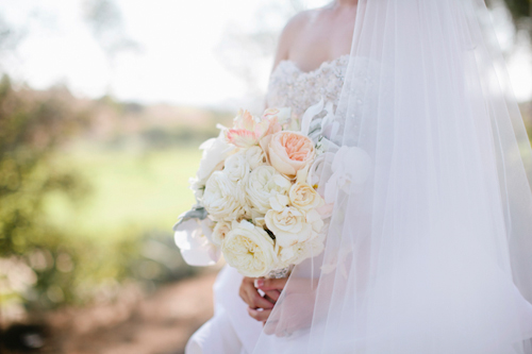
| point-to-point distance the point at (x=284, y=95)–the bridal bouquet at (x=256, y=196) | 33.7 cm. |
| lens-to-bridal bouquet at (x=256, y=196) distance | 71.0 cm. |
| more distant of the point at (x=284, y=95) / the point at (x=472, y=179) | The point at (x=284, y=95). |
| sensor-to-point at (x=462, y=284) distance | 69.1 cm. |
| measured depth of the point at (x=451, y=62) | 74.7 cm. |
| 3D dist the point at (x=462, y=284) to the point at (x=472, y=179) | 16.7 cm. |
